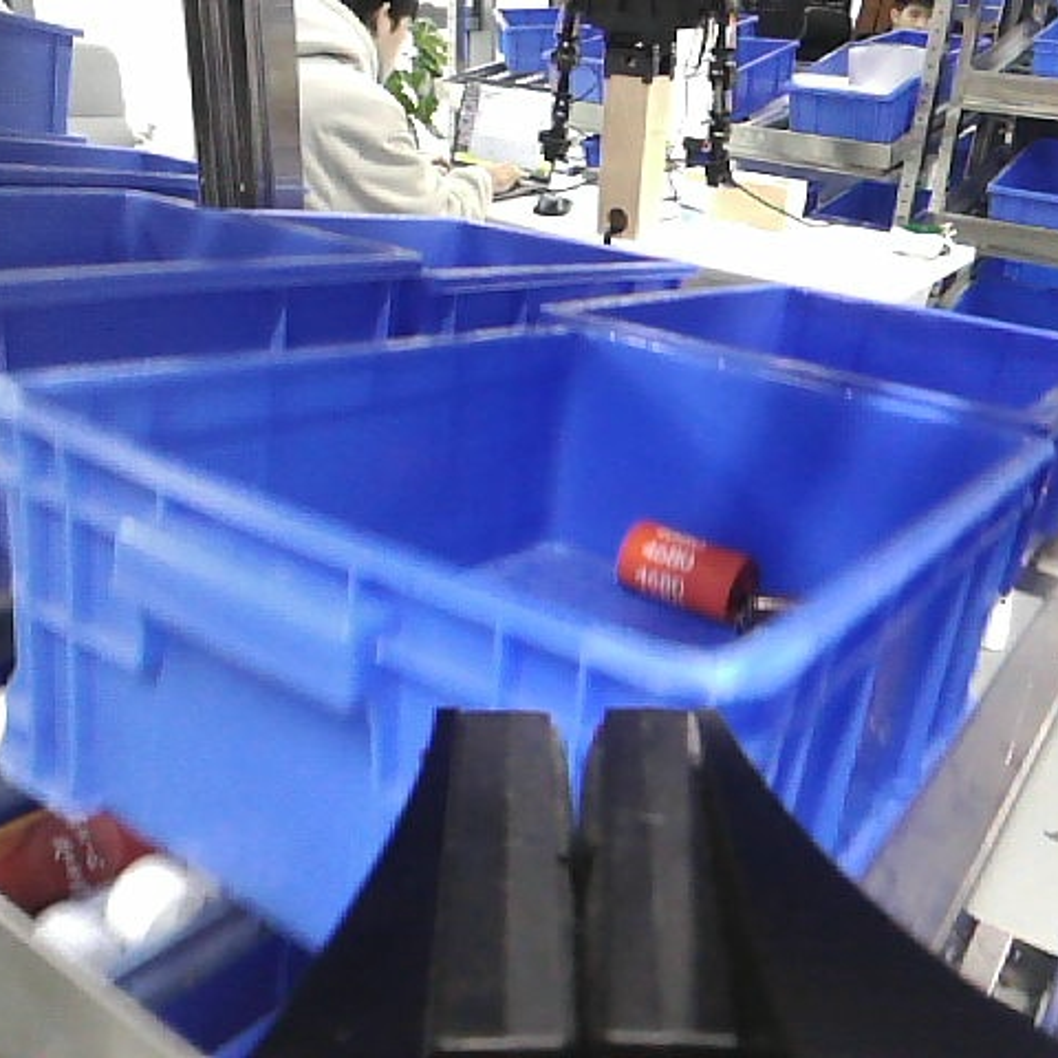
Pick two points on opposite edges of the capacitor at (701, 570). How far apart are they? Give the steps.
True size ≈ 4.7 cm
Edge pixels: (687, 612), (712, 543)
Size in pixels = √((712 - 687)² + (612 - 543)²) = 73 px
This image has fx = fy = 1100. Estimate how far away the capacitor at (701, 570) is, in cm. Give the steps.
Depth = focal length × true size / size in pixels = 1100 × 4.7 / 73 = 70.8 cm
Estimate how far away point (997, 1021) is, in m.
0.07
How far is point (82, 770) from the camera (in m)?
0.42
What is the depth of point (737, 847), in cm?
9.3
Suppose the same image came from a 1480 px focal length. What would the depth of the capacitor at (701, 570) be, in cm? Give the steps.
Depth = focal length × true size / size in pixels = 1480 × 4.7 / 73 = 95.3 cm
